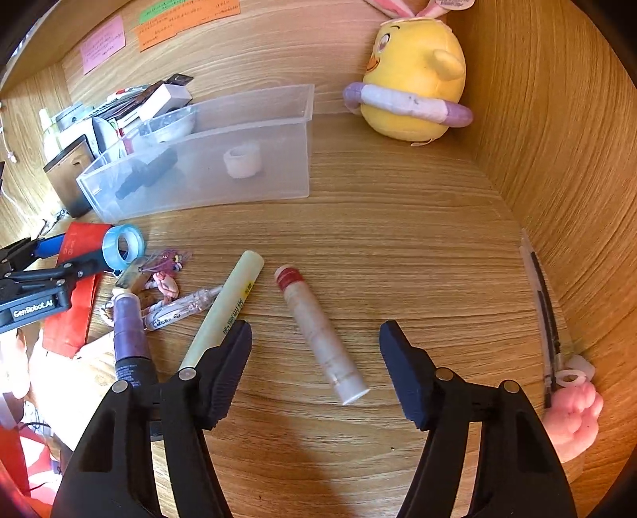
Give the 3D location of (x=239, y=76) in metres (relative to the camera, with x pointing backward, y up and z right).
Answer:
(-0.309, 0.315, -0.125)

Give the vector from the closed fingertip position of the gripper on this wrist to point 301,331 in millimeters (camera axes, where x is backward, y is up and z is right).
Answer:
(6, 2, -7)

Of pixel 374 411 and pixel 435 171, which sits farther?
pixel 435 171

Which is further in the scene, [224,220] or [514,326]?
[224,220]

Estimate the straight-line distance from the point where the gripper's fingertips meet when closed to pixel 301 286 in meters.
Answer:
0.03

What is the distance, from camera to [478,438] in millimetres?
81

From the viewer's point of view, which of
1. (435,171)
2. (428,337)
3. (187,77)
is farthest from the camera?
(187,77)

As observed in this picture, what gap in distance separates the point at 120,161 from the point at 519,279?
0.35m

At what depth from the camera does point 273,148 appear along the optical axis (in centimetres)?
16.8

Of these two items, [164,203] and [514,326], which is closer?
[514,326]

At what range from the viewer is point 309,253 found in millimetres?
168

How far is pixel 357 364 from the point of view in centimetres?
11.8

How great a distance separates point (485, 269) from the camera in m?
0.15

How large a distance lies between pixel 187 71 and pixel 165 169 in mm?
296

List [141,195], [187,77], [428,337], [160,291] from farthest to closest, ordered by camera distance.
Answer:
[187,77] → [141,195] → [160,291] → [428,337]

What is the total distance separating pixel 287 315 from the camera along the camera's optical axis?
0.14 meters

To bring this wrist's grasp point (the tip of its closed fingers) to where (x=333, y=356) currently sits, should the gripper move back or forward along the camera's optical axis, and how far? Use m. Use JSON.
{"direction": "back", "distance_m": 0.020}

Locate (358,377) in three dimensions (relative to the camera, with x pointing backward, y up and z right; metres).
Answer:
(-0.105, -0.052, 0.021)

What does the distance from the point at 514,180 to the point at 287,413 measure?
272 mm

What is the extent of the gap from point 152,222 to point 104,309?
0.359 ft

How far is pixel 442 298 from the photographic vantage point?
0.450ft

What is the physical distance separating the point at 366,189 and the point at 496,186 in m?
0.16

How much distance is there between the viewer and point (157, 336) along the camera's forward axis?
0.13 metres

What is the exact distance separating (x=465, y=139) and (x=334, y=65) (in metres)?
0.23

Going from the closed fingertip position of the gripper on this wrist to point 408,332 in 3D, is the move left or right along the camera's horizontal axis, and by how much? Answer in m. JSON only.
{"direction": "right", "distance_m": 0.051}

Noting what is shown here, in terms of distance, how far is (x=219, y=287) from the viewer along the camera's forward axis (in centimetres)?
14.7

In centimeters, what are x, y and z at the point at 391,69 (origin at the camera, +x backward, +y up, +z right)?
(-18.9, 20.4, 8.2)
